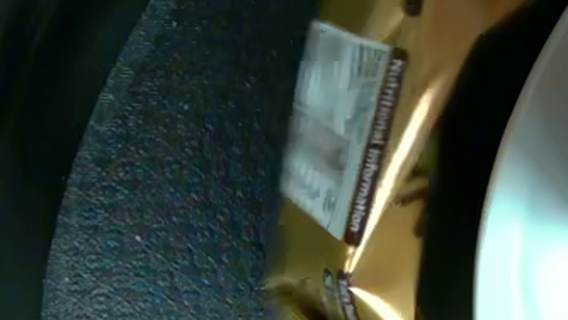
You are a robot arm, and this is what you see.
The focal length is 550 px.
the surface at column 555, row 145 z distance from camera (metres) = 0.101
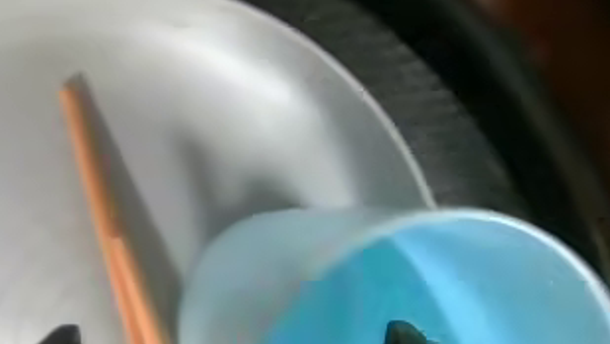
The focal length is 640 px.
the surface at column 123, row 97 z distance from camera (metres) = 0.168
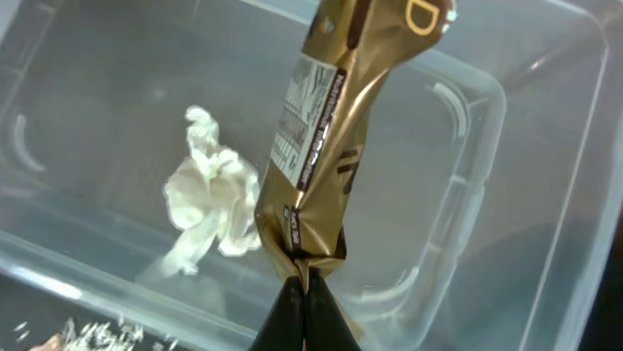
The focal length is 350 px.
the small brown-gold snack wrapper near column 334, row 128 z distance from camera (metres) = 0.080
